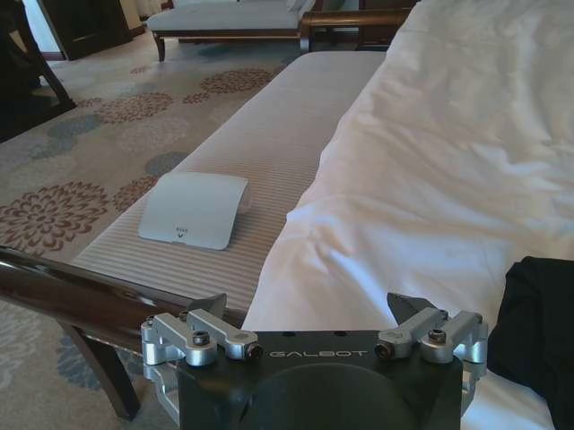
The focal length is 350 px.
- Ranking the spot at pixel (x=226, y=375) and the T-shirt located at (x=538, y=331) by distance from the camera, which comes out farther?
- The T-shirt located at (x=538, y=331) is the more distant one.
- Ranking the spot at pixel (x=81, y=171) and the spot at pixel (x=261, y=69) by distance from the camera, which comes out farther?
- The spot at pixel (x=261, y=69) is the more distant one.
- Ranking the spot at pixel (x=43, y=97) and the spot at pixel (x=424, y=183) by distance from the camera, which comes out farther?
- The spot at pixel (x=43, y=97) is the more distant one.
